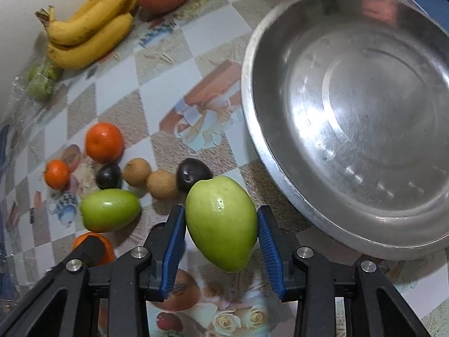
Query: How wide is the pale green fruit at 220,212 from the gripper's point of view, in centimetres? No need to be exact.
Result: 4
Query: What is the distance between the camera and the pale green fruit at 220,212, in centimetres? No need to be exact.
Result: 11
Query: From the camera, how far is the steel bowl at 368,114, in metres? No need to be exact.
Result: 0.14
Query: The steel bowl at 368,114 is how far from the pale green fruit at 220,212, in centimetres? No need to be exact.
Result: 14
